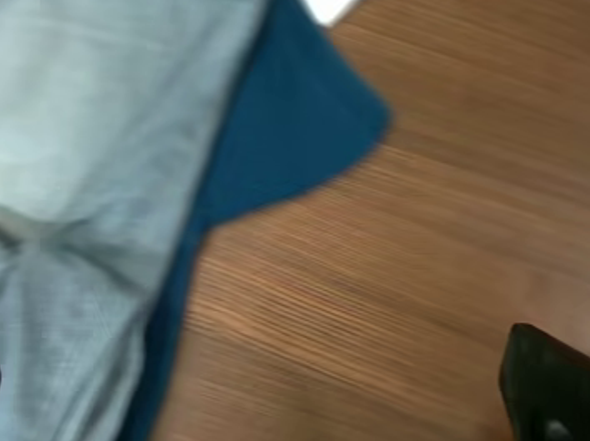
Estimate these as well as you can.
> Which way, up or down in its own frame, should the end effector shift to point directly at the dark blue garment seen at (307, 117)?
To aim directly at the dark blue garment seen at (307, 117), the end effector must shift, in its own frame, down.
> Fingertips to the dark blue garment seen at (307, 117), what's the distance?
The fingertips are 231mm from the dark blue garment seen at (307, 117).
